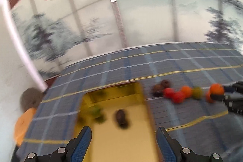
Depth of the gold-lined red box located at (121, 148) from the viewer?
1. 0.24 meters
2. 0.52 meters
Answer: 1. 0.24 meters
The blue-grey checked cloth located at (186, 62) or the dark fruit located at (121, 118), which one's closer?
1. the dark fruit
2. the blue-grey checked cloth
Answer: 1. the dark fruit
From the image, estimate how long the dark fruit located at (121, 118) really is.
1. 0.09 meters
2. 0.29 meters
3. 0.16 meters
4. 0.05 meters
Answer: 4. 0.05 meters
